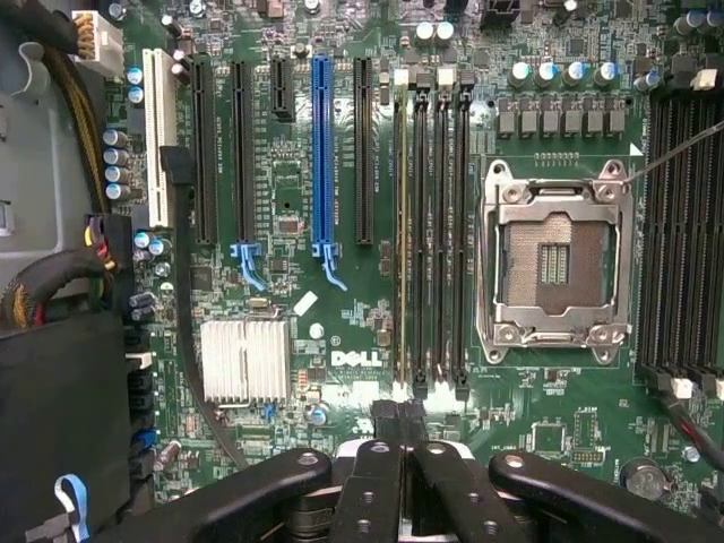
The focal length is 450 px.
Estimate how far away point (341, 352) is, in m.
0.238
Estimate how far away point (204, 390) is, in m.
0.235
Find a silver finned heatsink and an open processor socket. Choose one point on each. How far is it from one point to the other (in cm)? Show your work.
Silver finned heatsink: at (241, 360), depth ≈ 23.4 cm
Open processor socket: at (554, 266), depth ≈ 22.5 cm
Gap across the image ≈ 16.8 cm
Depth gap = 23.4 - 22.5 = 0.9 cm
Distance = √(gap across the image² + depth gap²) = √(16.8² + 0.9²) = 16.8 cm
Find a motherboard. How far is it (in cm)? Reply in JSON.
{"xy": [373, 328], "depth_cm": 23.6}
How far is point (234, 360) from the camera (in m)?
0.233
